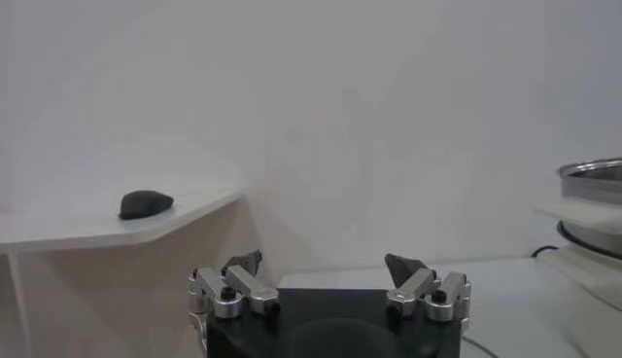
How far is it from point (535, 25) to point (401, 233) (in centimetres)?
48.6

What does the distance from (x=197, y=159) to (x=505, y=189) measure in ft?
2.206

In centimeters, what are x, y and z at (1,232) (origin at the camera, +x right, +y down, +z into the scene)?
(-50.4, 8.5, 51.4)

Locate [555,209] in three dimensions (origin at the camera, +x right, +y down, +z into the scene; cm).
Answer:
(26.2, 3.2, 34.1)

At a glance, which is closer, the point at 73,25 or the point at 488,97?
the point at 488,97

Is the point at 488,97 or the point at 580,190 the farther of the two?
the point at 488,97

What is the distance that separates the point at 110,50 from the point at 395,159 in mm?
669

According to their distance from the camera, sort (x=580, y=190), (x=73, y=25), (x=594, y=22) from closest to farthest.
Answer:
(x=580, y=190)
(x=594, y=22)
(x=73, y=25)

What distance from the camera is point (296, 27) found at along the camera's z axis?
655mm

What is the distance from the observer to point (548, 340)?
41.7cm

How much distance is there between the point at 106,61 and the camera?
706 mm

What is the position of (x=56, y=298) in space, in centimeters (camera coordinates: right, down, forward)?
(-67.4, 31.0, 83.4)

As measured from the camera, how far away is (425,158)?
2.207 ft

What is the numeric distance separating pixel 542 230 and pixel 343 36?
0.582m

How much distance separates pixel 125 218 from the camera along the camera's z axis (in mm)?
506

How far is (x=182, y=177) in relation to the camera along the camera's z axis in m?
0.738

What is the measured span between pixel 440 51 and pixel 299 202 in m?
0.427

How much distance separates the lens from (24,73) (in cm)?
72.6

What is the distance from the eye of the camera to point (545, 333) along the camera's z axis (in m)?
0.432

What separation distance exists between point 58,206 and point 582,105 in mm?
1188

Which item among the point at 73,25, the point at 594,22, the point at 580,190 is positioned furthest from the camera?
the point at 73,25

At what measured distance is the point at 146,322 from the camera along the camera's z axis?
81.9cm
